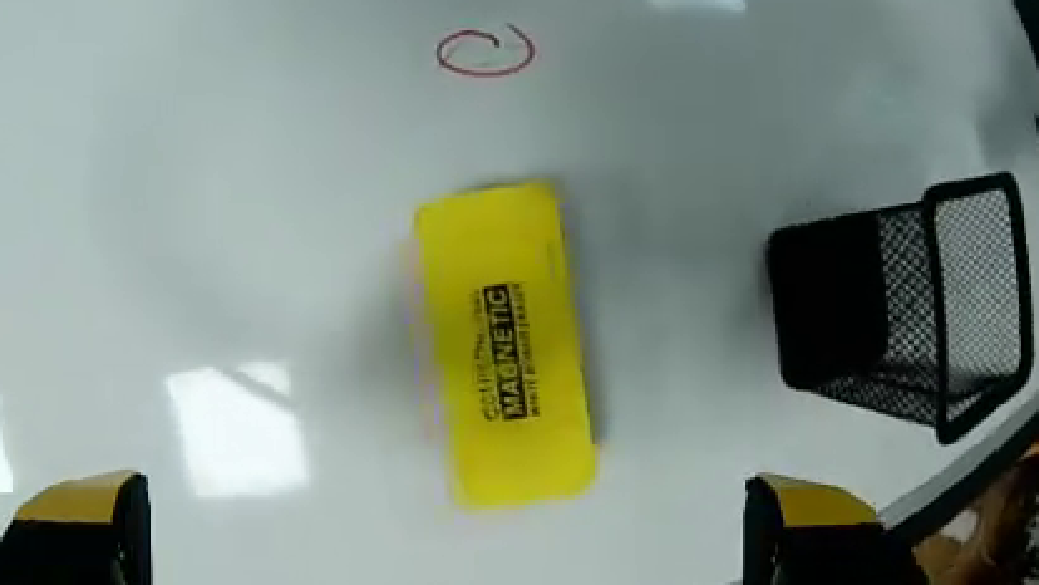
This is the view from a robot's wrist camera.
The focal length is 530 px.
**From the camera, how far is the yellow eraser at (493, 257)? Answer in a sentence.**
By my estimate, the yellow eraser at (493, 257) is 173 mm from the camera.

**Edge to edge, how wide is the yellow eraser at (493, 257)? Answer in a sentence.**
Side to side, the width of the yellow eraser at (493, 257) is about 47 mm.

